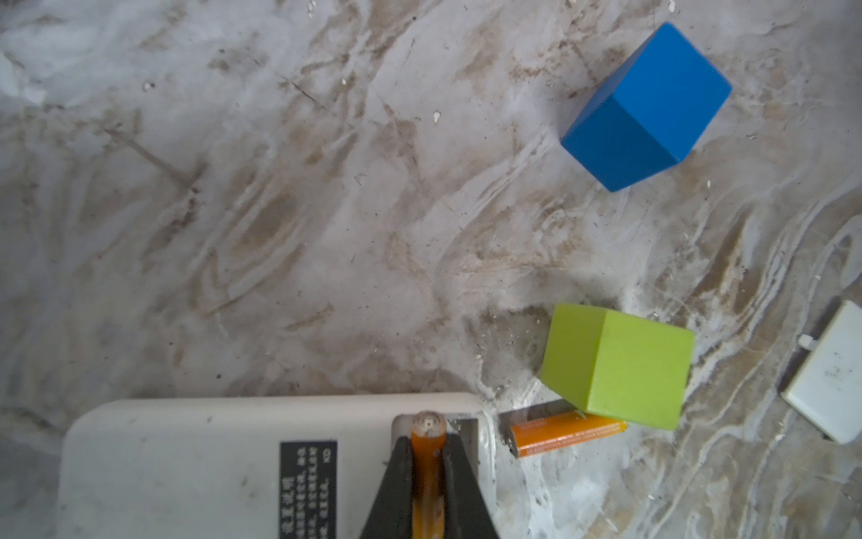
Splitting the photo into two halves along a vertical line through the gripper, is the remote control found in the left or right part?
Left
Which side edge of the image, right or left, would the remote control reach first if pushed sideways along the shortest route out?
Left
